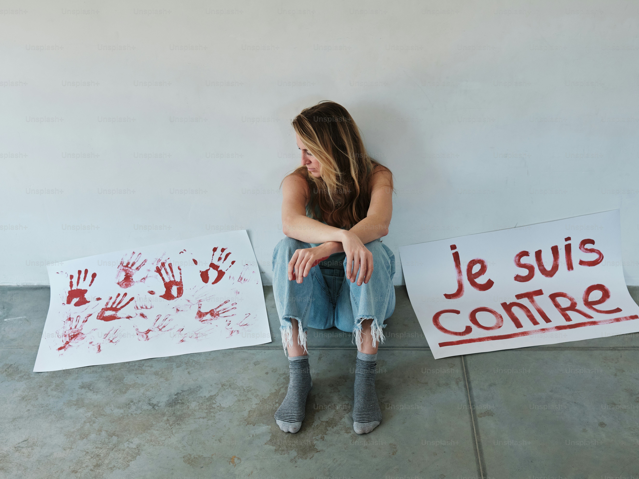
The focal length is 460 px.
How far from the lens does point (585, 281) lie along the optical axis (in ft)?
6.68

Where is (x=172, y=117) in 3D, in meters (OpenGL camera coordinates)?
(-0.64, 0.53, -2.00)

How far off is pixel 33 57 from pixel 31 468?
159 centimetres

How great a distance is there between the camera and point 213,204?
2146mm

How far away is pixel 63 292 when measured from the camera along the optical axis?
2.21 m

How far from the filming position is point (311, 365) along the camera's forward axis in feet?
5.76

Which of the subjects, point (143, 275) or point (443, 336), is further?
point (143, 275)

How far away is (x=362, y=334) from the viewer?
5.10 ft

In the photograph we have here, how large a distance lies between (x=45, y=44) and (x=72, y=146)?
42 cm

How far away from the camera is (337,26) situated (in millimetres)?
1814

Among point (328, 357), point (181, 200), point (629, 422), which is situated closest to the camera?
point (629, 422)

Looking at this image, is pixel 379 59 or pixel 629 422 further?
pixel 379 59

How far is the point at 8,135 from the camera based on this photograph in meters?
2.09

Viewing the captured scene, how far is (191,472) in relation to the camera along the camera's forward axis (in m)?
1.33

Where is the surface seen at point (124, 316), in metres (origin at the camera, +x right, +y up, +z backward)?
(-0.86, -0.34, -2.04)

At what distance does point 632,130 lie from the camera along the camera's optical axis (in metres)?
1.91

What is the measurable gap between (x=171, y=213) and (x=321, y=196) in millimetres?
761

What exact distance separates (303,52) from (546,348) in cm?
151

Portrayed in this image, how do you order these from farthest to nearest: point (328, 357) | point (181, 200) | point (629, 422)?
point (181, 200)
point (328, 357)
point (629, 422)

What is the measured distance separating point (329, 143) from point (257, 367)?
0.90 metres

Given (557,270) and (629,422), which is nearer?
(629,422)

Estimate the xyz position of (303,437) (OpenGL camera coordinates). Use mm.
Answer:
(-50, -617, -1426)

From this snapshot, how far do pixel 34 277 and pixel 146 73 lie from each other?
3.95ft
